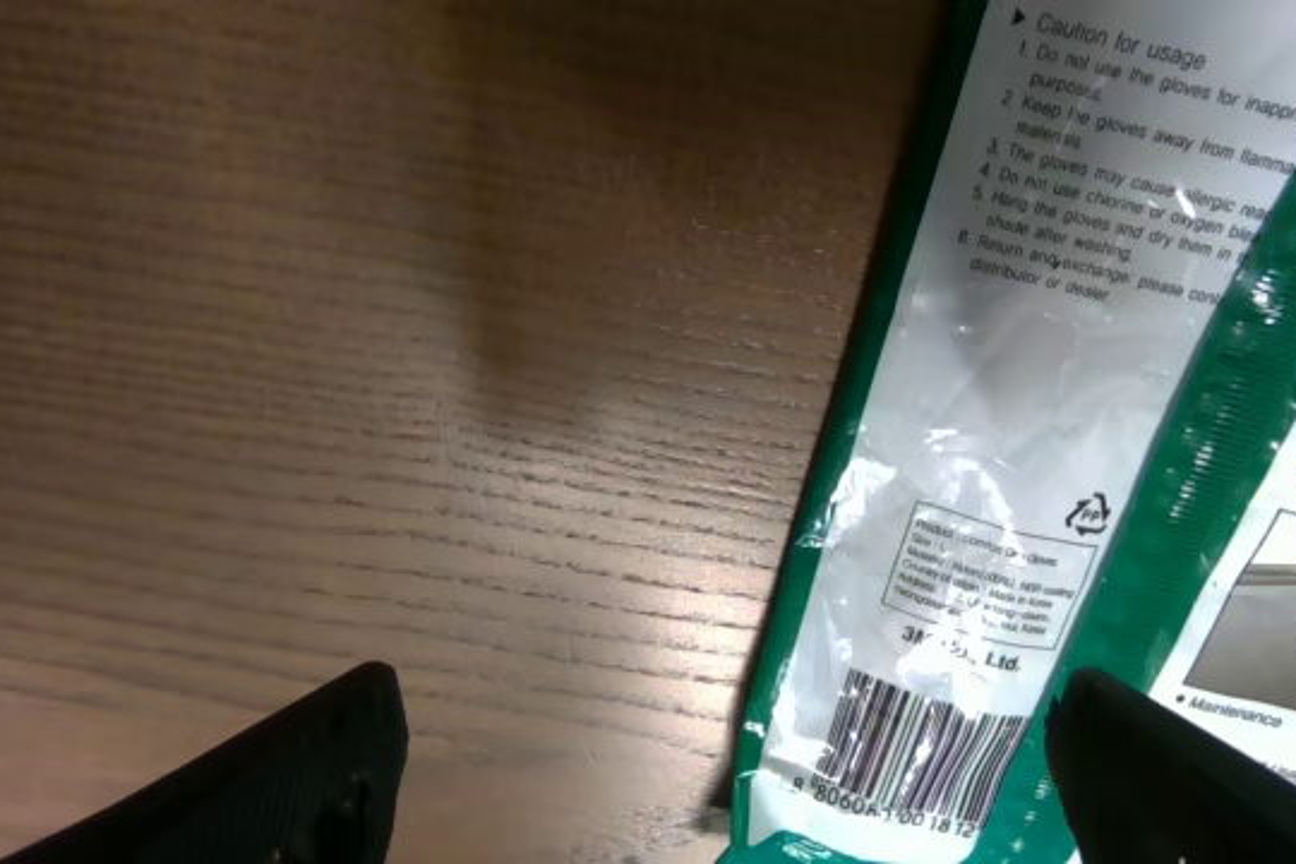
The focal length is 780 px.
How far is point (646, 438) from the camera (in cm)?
14.5
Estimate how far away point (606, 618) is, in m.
0.16
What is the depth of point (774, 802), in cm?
16.5
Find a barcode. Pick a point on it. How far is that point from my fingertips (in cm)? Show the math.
Where the fingertips would meet: pixel (715, 709), depth ~ 9.5 cm
Barcode: pixel (918, 757), depth ~ 15.8 cm
Ahead = object depth - fingertip depth = 15.8 - 9.5 = 6.3 cm
Right of the fingertips ~ 4.1 cm
Down from the fingertips ~ 3.2 cm
Total distance = sqrt(ahead**2 + right**2 + down**2) = sqrt(6.3**2 + 4.1**2 + 3.2**2) = 8.2 cm
